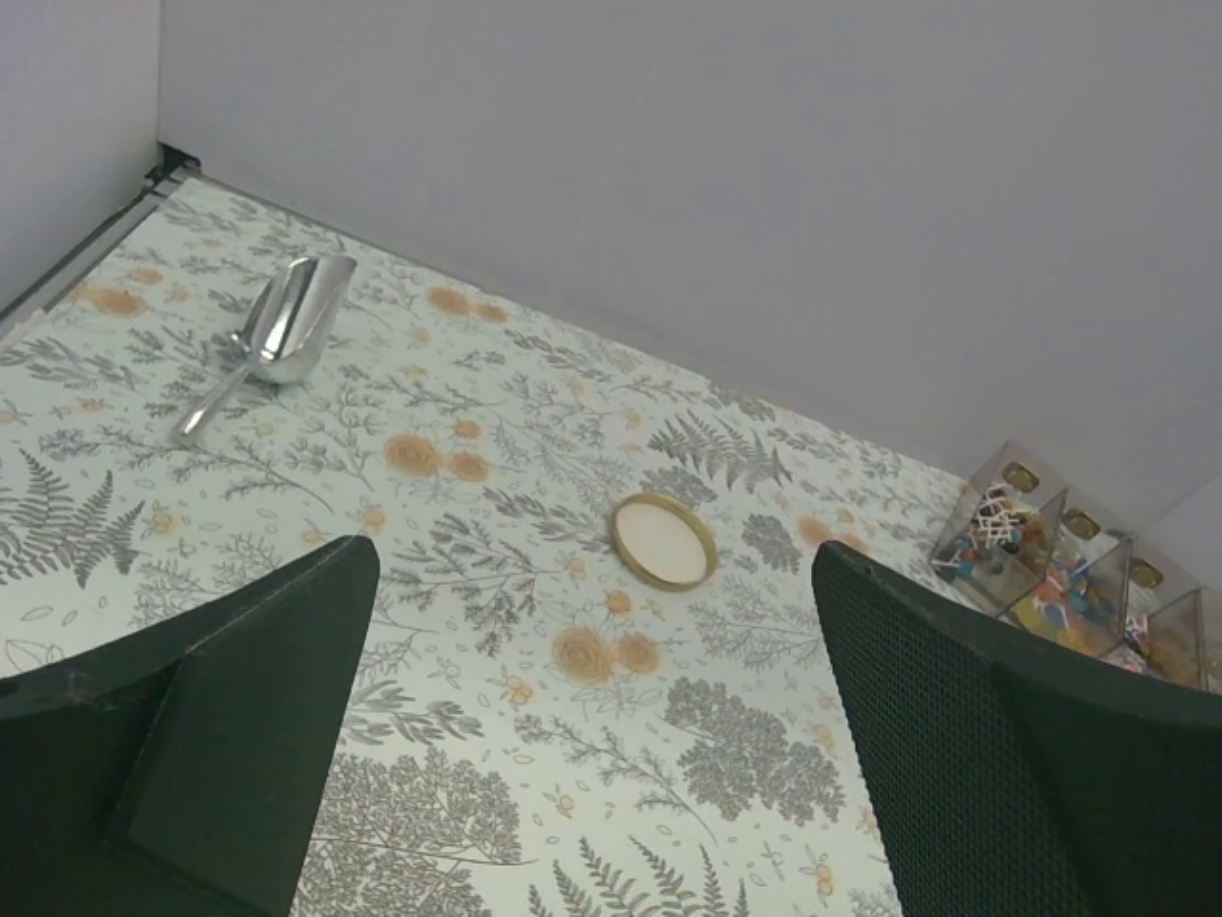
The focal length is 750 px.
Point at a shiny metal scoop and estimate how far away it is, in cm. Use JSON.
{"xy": [281, 339], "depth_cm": 50.2}
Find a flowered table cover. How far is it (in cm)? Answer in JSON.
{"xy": [575, 740], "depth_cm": 42.4}
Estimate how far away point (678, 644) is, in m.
0.505
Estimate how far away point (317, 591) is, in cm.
12.1
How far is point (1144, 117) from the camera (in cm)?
61.8
